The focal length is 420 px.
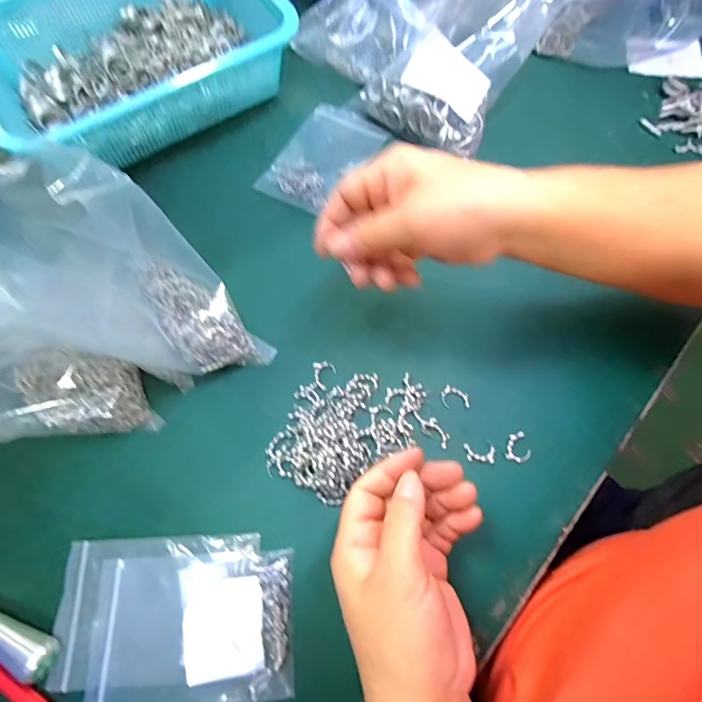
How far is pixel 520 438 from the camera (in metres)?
0.30

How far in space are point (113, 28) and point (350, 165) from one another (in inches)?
10.87

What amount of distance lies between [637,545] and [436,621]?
0.17m

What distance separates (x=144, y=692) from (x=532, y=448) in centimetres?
28.7

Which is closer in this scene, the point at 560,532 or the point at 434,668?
the point at 434,668

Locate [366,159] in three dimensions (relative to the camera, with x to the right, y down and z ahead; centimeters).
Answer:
(1.4, -18.0, 39.8)

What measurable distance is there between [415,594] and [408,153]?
226 mm

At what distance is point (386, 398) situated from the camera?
12.44 inches

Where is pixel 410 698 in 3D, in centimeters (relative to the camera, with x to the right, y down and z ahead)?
(2.6, 15.2, 18.6)

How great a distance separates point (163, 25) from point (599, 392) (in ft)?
1.67

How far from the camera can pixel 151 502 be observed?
0.947 ft

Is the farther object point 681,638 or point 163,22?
point 163,22

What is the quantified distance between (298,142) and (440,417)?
11.50 inches

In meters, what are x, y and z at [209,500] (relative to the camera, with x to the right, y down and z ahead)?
(-0.096, 0.102, 0.288)

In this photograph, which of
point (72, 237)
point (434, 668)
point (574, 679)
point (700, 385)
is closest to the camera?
point (434, 668)

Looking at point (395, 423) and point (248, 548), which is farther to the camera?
point (395, 423)

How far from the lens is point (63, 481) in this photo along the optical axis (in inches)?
11.84

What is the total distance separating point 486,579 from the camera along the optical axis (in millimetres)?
274

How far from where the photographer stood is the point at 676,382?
1041mm

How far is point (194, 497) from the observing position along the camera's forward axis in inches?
11.37

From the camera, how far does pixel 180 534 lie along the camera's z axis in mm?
279

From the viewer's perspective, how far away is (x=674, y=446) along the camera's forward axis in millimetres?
1034

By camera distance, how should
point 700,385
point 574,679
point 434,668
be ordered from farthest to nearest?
point 700,385 > point 574,679 > point 434,668
